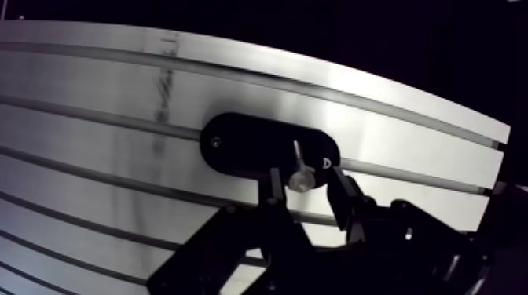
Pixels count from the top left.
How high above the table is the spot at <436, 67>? Approximately 0 mm
